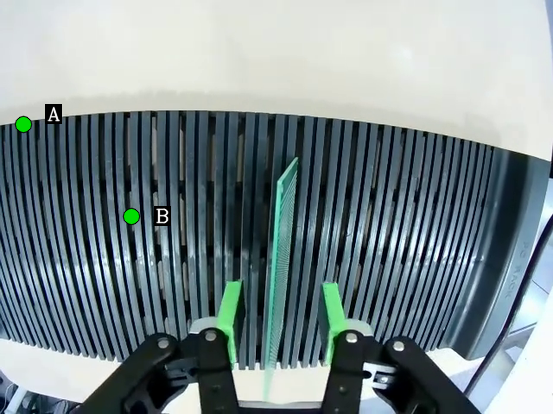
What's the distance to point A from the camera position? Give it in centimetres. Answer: approximately 13.8 centimetres
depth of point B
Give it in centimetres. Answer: approximately 17.2 centimetres
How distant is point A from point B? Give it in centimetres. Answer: approximately 9.5 centimetres
